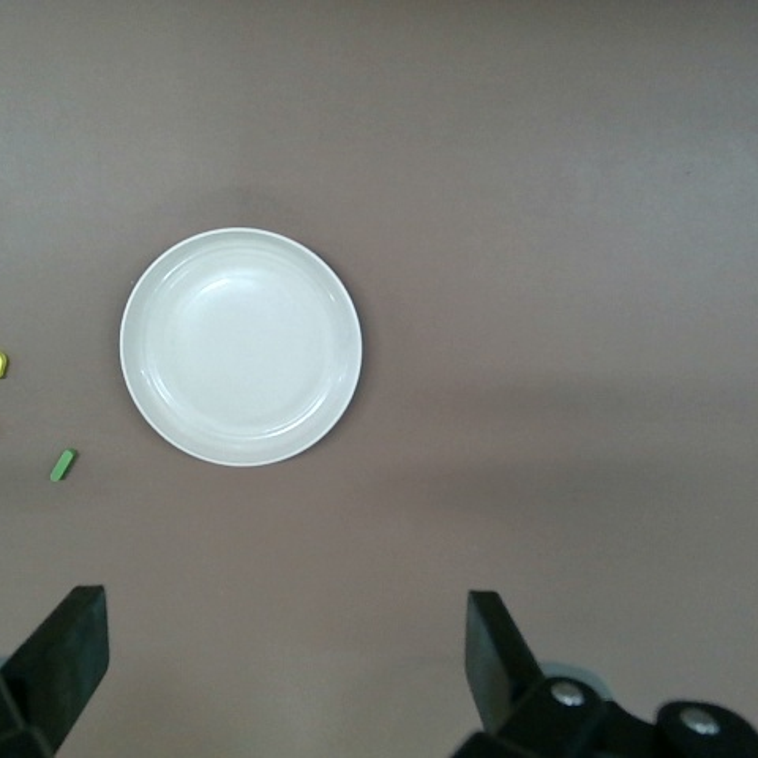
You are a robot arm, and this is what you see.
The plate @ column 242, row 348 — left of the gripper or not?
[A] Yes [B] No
A
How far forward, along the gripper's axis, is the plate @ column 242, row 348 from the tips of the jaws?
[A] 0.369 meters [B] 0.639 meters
A
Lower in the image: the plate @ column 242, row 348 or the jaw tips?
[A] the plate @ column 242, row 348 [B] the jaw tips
B
